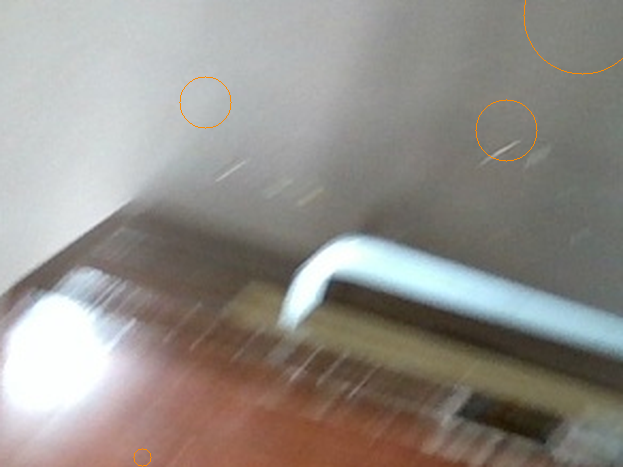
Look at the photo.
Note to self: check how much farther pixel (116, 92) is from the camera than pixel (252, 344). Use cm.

17.2

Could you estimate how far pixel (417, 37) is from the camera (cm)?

44.5

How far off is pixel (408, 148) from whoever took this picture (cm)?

45.3

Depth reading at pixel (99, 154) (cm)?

44.6

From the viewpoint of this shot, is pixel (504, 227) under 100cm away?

yes

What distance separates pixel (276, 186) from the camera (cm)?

45.2

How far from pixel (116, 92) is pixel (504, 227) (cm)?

22.1

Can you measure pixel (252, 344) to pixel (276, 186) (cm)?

19.3

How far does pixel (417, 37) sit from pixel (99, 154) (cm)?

17.8

